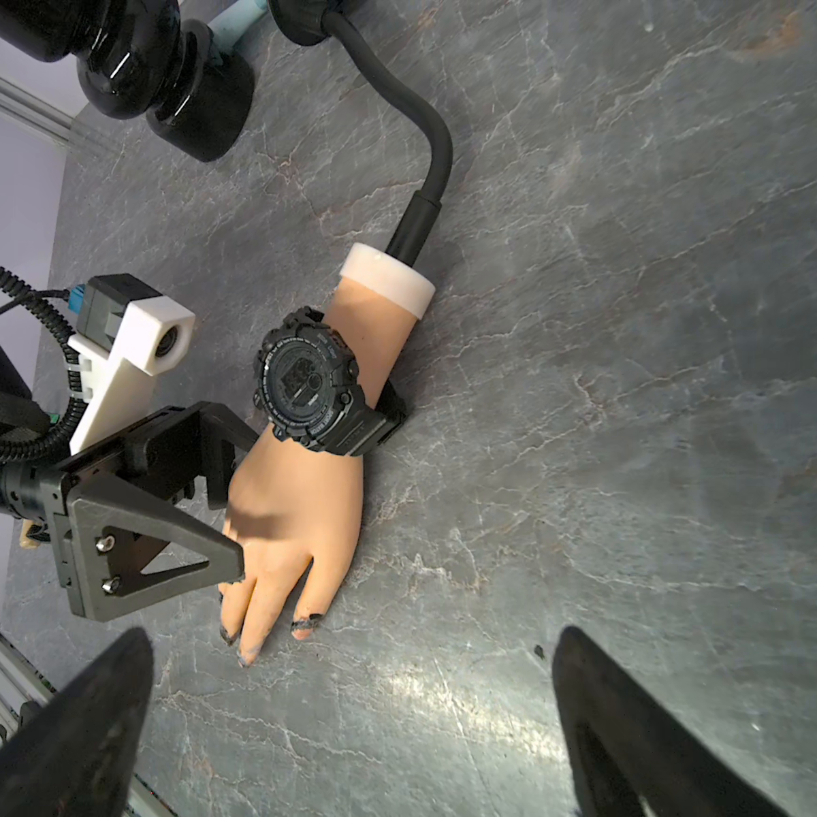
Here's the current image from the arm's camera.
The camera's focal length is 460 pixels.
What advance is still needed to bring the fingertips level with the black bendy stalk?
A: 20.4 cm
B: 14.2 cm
A
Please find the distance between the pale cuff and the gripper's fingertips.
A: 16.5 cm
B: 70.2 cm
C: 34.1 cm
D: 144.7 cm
A
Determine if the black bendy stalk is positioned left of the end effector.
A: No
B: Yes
A
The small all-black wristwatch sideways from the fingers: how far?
2.0 cm to the left
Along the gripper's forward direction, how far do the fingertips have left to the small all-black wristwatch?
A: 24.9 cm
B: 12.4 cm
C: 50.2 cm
B
